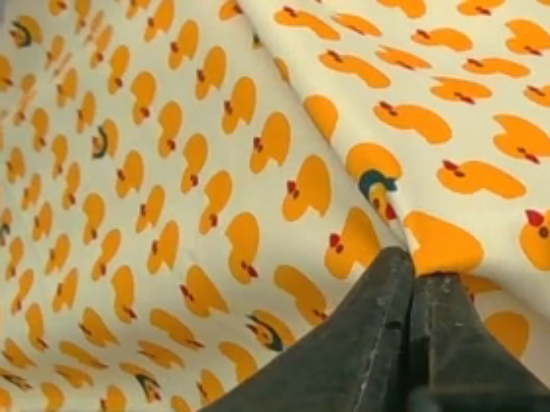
- With the surface at (401, 154) as zero, what's the depth of the surface at (154, 289) (cm)? No need to be exact.
- 7 cm.
- farther from camera: the surface at (116, 146) or the surface at (405, 118)?
- The surface at (116, 146).
- The surface at (169, 216) and the surface at (401, 154): distance (cm)? No need to be exact.
- 9 cm.
- Estimate the camera's range to the surface at (472, 179). (in cm) No need to be exact.
- 15 cm.
- Let me know the depth of the surface at (226, 344). (in cm) No need to be exact.
- 22 cm.
- Report the depth value at the surface at (169, 216). (in cm) No need to be exact.
- 23 cm.
- Report the point-to-point distance between the surface at (405, 118) and the surface at (116, 146). (in cm) No need to be exact.
- 13 cm.
